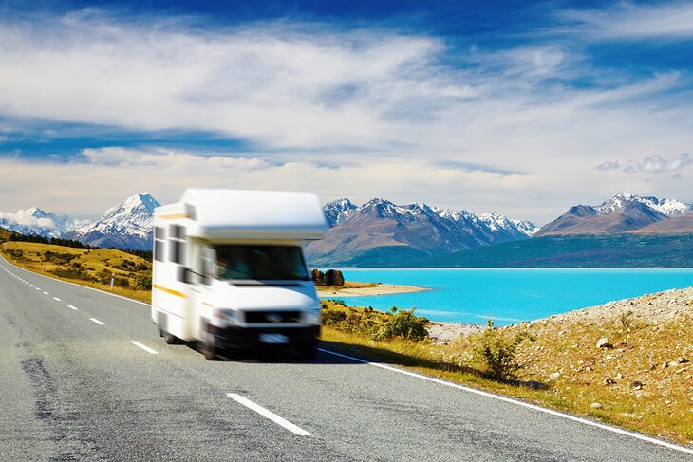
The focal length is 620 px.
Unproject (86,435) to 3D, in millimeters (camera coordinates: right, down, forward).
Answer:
(-2864, 2262, 6875)

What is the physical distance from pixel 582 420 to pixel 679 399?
9.26 meters

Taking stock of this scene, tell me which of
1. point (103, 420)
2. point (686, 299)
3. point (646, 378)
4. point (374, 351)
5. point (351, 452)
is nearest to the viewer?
point (351, 452)

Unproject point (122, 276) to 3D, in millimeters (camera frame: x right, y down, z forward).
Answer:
(-28422, 5793, 79250)

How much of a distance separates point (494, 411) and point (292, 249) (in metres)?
6.25

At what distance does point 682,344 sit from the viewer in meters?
19.9

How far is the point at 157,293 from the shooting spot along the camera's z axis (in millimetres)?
16250

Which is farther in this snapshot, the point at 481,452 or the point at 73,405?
the point at 73,405

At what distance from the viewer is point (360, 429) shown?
7355 mm

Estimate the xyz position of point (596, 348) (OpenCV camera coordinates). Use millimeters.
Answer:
(8684, 4087, 21641)

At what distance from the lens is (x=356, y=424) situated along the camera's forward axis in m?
7.59

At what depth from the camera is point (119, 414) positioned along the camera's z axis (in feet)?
26.1

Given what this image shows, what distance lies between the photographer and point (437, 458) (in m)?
6.20

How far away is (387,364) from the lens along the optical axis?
43.2 feet

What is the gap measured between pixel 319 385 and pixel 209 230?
13.6 feet

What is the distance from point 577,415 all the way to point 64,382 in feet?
26.3

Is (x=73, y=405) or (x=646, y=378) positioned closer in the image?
(x=73, y=405)

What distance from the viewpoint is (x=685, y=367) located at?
1828 cm

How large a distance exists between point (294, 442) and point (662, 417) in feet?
23.7

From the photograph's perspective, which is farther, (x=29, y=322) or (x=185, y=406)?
(x=29, y=322)

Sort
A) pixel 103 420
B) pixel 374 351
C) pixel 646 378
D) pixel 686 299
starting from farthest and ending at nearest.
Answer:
1. pixel 686 299
2. pixel 646 378
3. pixel 374 351
4. pixel 103 420

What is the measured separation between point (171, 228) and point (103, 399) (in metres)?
6.42

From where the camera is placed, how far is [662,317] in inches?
903
